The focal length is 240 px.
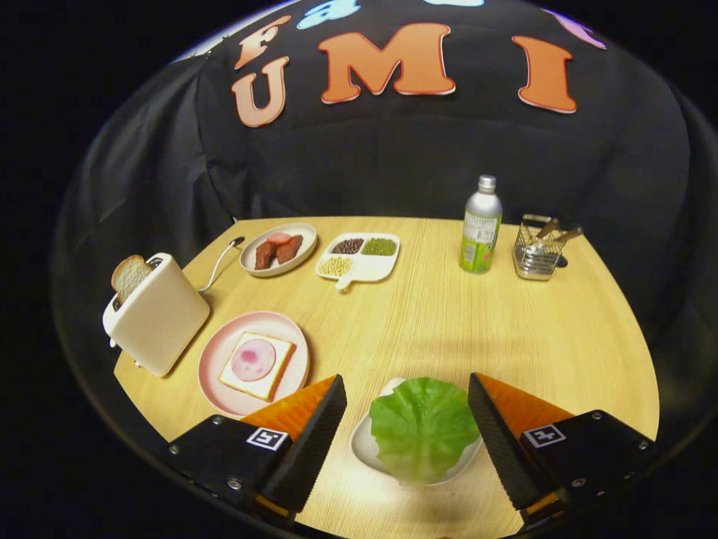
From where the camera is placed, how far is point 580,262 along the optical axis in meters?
0.359

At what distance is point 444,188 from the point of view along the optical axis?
0.622m

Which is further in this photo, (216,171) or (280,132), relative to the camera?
(216,171)

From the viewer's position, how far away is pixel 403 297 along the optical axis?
400 mm

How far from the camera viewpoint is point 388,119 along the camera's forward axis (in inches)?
21.30

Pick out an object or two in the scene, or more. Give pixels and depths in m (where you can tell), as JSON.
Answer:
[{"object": "cream toaster", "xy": [158, 315]}, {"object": "wooden table", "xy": [447, 322], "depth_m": 0.339}, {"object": "green lettuce leaf", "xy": [422, 429]}, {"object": "small white tray", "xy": [366, 448], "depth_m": 0.205}, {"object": "pink plate", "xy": [216, 357], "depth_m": 0.339}, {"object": "bread slice", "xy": [264, 386], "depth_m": 0.275}]

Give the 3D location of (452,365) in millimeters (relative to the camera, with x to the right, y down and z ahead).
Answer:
(116, 145, 280)

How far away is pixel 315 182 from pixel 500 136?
618 mm

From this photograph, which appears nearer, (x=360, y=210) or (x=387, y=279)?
(x=387, y=279)

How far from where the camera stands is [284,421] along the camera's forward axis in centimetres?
8.7

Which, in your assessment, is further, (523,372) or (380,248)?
(380,248)

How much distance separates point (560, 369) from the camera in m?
0.219

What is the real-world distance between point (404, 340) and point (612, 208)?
28.34 inches

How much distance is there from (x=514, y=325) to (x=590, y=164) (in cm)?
55.5

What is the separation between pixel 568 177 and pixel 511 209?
21.0 centimetres

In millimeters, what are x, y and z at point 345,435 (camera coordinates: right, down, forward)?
(-29, 223, 229)

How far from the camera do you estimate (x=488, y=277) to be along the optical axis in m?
0.393

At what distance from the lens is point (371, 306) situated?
39.9 centimetres
